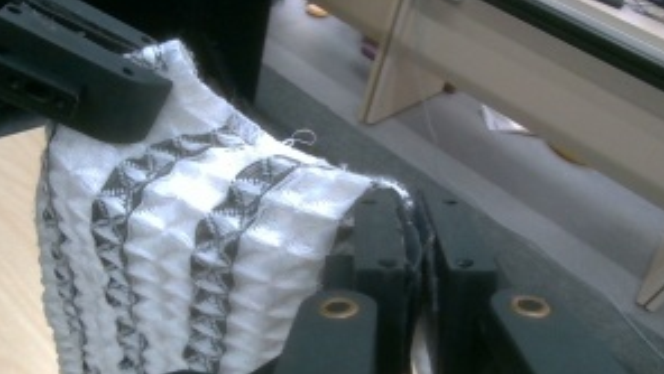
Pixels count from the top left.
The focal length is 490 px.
I need to know which is nearer the camera, the surface at (113, 254) or the surface at (265, 25).
Answer:
the surface at (113, 254)
Which of the two, the cloth near (187, 251) or the surface at (465, 171), is further from the camera?
Answer:
the surface at (465, 171)
Which sits further from the lens, the surface at (178, 169) or the surface at (539, 61)?
Answer:
the surface at (539, 61)
